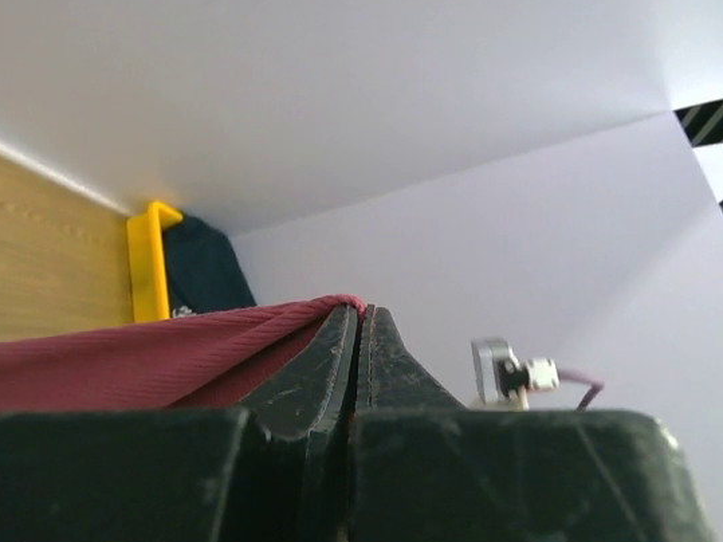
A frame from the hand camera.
**What is the distance between the camera and pixel (x=138, y=6)?
A: 0.500 m
B: 0.269 m**
A

**I'd like to know which is nearer the camera: pixel (x=154, y=309) or pixel (x=668, y=7).
A: pixel (x=154, y=309)
B: pixel (x=668, y=7)**
B

**What depth would a depth sensor at the camera report for pixel (x=521, y=98)?
A: 2.345 m
B: 0.787 m
C: 4.047 m
D: 1.358 m**
B

**How far is it from pixel (x=521, y=98) over to pixel (x=668, y=7)?
A: 1.047 m
B: 0.480 m
C: 0.101 m
D: 0.220 m**
D

